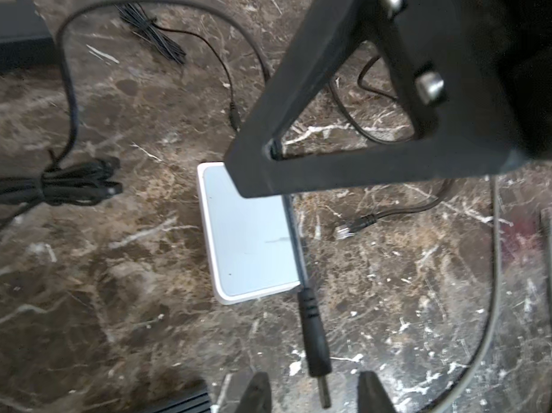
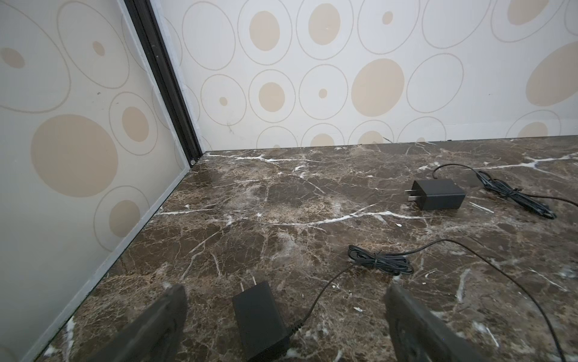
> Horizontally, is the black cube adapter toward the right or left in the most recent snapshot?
right
